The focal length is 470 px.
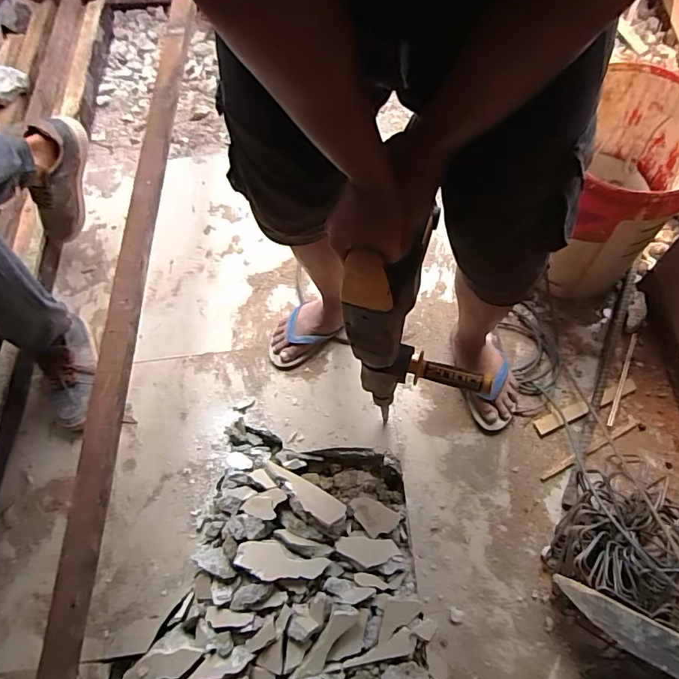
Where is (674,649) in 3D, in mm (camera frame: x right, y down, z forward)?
(531, 493, 643)

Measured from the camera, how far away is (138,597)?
946 millimetres

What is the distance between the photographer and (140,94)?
1.67m

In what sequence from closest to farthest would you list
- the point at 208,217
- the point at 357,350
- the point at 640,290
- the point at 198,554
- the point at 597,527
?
the point at 357,350 → the point at 597,527 → the point at 198,554 → the point at 640,290 → the point at 208,217

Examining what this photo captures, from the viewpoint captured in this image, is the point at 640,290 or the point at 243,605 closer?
the point at 243,605

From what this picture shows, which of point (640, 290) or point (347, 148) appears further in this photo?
point (640, 290)

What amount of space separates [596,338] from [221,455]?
891mm

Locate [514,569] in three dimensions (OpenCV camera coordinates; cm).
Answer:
(34.8, 45.6, 85.5)

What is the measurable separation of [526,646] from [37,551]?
998 mm

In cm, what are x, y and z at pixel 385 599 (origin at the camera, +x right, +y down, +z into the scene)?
(9.1, 50.7, 86.1)

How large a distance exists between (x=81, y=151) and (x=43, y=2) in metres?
1.04

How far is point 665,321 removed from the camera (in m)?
0.96

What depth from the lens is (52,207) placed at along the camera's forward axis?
3.938ft

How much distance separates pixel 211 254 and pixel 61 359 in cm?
42.6

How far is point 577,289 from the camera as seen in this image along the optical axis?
1043 millimetres

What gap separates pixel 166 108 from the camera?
118.1 cm

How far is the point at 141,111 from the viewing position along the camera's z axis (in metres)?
1.63

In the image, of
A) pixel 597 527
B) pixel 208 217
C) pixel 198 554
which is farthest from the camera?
pixel 208 217

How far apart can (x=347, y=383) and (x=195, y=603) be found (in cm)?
54.0

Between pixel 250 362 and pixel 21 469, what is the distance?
528mm

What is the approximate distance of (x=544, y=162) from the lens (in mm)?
475

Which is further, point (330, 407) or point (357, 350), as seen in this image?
point (330, 407)

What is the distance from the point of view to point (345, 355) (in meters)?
1.11
